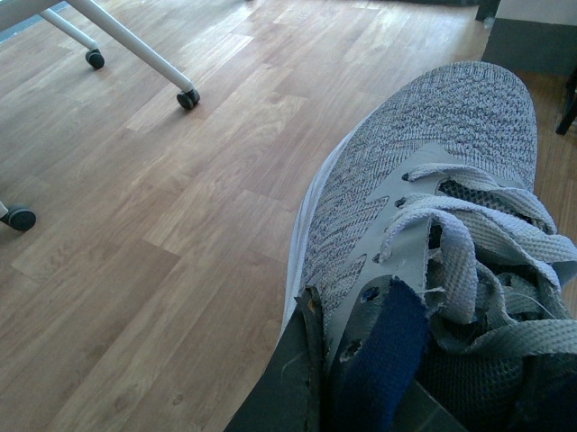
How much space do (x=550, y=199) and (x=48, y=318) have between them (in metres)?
0.947

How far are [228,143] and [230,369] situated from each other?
1.750 feet

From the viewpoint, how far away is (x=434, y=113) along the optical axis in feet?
0.512

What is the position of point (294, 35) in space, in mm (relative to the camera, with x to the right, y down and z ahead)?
(21, -610, 1175)

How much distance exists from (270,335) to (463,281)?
1.677 ft

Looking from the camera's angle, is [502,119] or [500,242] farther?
[502,119]

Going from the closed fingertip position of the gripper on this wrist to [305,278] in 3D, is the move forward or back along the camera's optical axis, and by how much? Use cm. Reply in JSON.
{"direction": "forward", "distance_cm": 2.2}

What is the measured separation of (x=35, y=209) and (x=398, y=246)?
3.186ft

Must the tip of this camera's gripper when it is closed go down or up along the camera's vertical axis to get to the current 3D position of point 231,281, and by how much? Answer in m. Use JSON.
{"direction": "down", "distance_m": 0.086}

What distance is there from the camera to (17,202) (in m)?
0.859

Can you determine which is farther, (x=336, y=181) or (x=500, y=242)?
(x=336, y=181)

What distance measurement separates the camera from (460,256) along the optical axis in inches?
3.51

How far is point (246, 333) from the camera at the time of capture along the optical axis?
1.893 feet

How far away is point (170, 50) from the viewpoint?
4.031 ft

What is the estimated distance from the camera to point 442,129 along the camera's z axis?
0.148 metres

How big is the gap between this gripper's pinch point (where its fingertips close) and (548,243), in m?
0.068

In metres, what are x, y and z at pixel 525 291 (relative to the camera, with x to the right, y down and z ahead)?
(0.065, 0.019, 0.097)

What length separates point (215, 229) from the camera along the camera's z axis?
0.719 m

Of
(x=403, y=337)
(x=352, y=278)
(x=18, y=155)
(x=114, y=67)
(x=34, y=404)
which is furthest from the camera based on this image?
(x=114, y=67)

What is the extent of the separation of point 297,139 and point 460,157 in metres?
0.731

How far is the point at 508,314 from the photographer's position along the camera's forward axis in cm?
9.2

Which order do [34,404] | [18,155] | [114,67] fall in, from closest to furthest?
[34,404] < [18,155] < [114,67]

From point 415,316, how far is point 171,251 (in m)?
0.680

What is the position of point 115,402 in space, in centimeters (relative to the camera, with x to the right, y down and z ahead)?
(-26.2, 27.7, 54.3)

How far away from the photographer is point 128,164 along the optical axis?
885 mm

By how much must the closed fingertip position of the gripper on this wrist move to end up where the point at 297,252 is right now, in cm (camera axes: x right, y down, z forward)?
(-0.4, -0.7, 5.9)

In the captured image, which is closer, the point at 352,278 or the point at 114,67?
the point at 352,278
